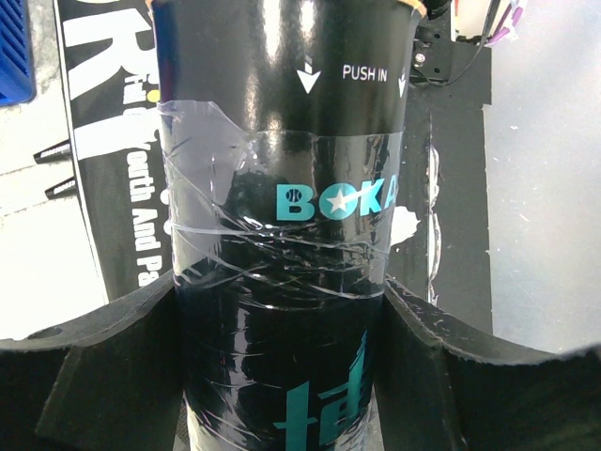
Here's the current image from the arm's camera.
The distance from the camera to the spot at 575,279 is 319 mm.
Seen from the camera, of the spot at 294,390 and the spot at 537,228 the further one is the spot at 537,228.
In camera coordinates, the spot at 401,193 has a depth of 332 mm.
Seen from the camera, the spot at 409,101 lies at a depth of 353 mm.
